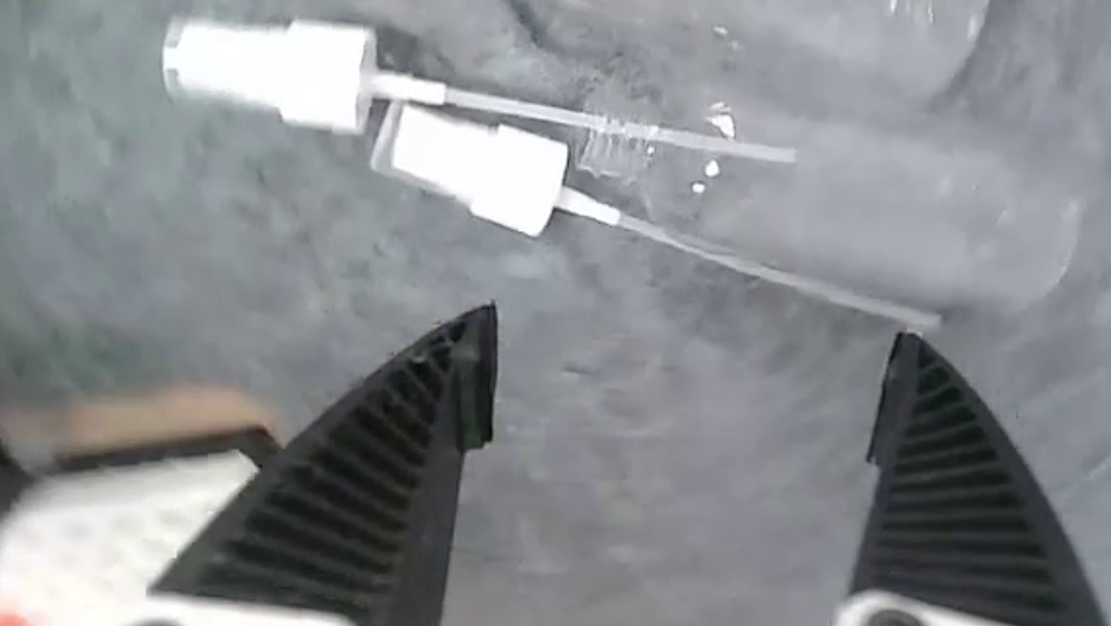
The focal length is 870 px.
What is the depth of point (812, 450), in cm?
24.7
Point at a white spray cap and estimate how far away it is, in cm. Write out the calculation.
Pixel: (298, 69)
Edge pixels: (164, 54), (361, 81)
Apparent size = √((361 − 164)² + (81 − 54)²) = 199 px
Real size ≈ 4.6 cm
Distance from the camera = focal length × real size / apparent size = 870 × 4.6 / 199 = 20.1 cm
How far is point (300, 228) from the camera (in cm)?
21.8
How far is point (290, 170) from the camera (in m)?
0.215
